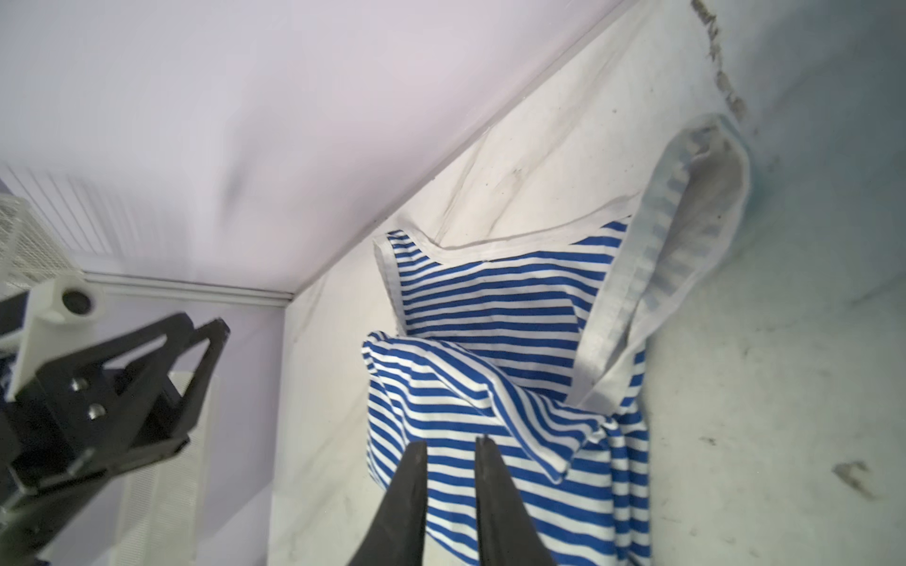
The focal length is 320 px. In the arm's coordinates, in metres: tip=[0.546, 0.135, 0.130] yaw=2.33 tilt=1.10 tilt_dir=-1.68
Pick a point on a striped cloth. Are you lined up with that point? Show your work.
Striped cloth: at (526, 319)
Where the gripper would land if lowered vertically: (574, 435)
Error right in the picture ~ -0.051 m
Error up in the picture ~ 0.057 m
Picture right, in the arm's axes = (cos(yaw), sin(yaw)) = (cos(2.33), sin(2.33)) = (-0.688, 0.725)
Picture up, in the arm's axes = (-sin(yaw), cos(yaw)) = (-0.725, -0.688)
Move = error right * picture right + error up * picture up = -0.051 * (-0.688, 0.725) + 0.057 * (-0.725, -0.688) = (-0.006, -0.076) m
Goal = tip + move = (0.546, 0.135) + (-0.006, -0.076) = (0.540, 0.059) m
Distance to move = sqrt((-0.006)**2 + (-0.076)**2) = 0.076 m
Lined up (within 0.02 m)? 0.076 >= 0.02, so no
